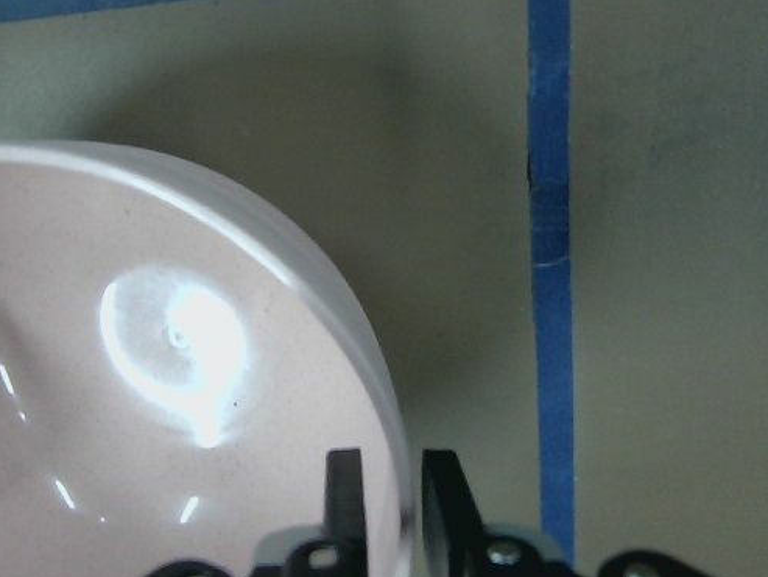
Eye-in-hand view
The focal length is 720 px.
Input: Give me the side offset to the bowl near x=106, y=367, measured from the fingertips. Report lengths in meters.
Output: That's 0.08 meters left.
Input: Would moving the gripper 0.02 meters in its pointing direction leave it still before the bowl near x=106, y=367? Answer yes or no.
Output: yes
